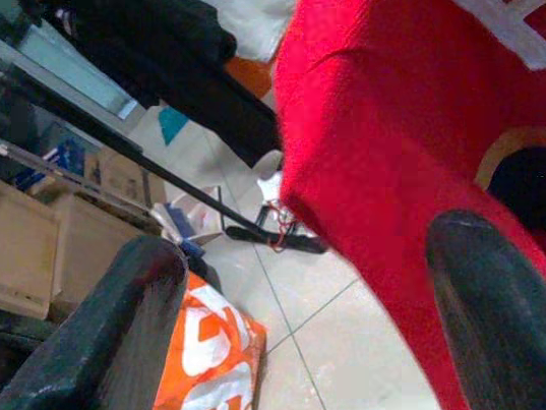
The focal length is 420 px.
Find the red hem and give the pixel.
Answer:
[384,179]

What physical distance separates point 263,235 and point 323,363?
1.233ft

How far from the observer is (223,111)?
1.003 meters

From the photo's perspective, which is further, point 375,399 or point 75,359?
point 375,399

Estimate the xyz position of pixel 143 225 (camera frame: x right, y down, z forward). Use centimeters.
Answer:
(-44.5, 7.1, 143.9)

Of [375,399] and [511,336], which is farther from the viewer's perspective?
[375,399]

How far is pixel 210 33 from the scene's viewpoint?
2.876 ft

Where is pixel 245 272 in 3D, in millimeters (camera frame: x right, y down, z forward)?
(-78, 191, 1182)

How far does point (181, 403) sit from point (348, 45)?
0.871 metres

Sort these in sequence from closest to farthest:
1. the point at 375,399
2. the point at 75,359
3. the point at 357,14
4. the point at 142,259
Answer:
the point at 75,359 → the point at 142,259 → the point at 357,14 → the point at 375,399

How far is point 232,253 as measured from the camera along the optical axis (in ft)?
4.119

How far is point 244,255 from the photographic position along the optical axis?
1.215 meters

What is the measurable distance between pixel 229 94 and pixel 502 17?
0.864 meters

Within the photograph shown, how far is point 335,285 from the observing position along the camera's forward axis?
0.973 metres

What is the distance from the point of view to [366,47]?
0.418 ft

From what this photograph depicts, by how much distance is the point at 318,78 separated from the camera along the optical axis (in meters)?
0.126

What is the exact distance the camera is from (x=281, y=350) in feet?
3.254
